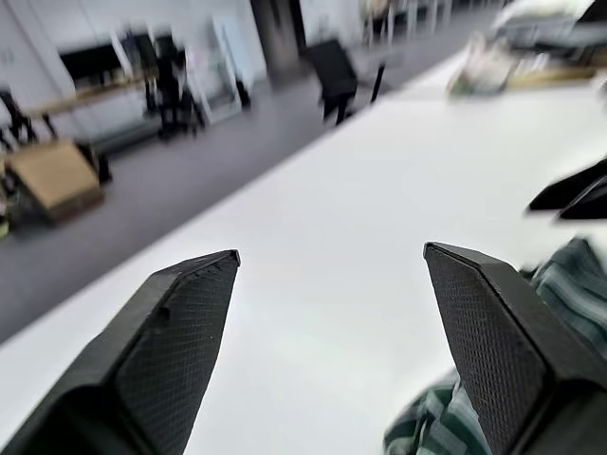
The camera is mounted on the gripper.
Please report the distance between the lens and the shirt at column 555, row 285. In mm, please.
~233 mm
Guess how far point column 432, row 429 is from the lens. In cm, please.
~18.1 cm
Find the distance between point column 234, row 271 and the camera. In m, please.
~0.099 m
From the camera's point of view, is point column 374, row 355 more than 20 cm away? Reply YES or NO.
YES
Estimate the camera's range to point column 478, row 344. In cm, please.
~6.8 cm
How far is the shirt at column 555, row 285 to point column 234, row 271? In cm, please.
~26.2 cm
